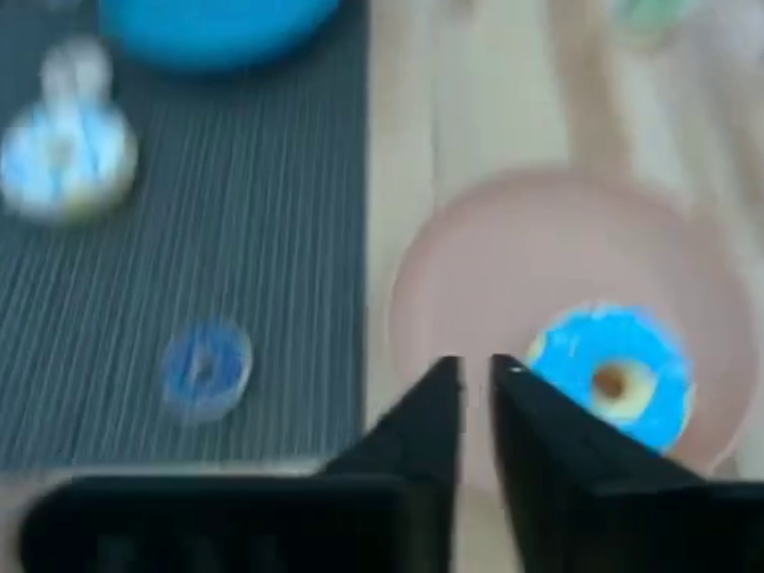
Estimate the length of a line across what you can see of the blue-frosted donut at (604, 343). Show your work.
Physical size: about 7.5 cm
Opposite edges: (555, 321), (690, 411)
Apparent size = sqrt((690 - 555)^2 + (411 - 321)^2) = 162 px
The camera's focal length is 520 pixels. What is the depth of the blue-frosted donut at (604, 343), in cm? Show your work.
Distance = focal length * physical size / apparent size = 520 * 7.5 / 162 = 24.1 cm
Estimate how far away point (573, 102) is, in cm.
37.2
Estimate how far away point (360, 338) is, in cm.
29.9
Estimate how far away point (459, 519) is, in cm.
25.5
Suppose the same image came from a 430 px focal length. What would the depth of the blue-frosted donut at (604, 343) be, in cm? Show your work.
Distance = focal length * physical size / apparent size = 430 * 7.5 / 162 = 19.9 cm
